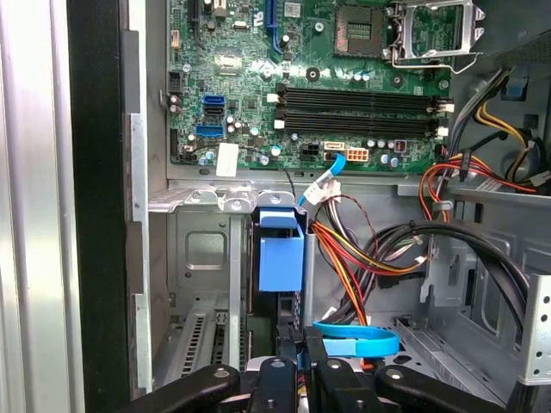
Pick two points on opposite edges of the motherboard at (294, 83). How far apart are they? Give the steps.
True size ≈ 24.2 cm
Opposite edges: (167, 81), (448, 87)
Size in pixels = √((448 − 167)² + (87 − 81)²) = 281 px
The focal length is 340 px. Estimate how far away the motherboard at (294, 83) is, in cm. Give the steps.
Depth = focal length × true size / size in pixels = 340 × 24.2 / 281 = 29.3 cm
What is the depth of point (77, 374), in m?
0.142
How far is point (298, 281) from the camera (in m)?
0.163
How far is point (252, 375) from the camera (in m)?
0.110
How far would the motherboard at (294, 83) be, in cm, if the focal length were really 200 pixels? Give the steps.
Depth = focal length × true size / size in pixels = 200 × 24.2 / 281 = 17.2 cm
